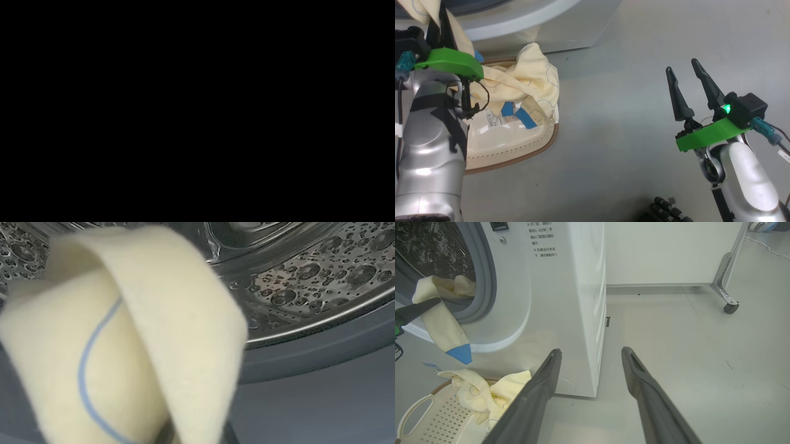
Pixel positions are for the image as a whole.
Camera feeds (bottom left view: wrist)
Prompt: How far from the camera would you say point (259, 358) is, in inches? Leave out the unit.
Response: 6.9

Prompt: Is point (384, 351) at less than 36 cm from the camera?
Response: yes

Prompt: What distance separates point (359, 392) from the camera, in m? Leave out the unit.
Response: 0.139

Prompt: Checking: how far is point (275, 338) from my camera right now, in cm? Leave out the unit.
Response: 18.7

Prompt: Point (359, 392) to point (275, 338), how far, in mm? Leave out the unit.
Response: 56

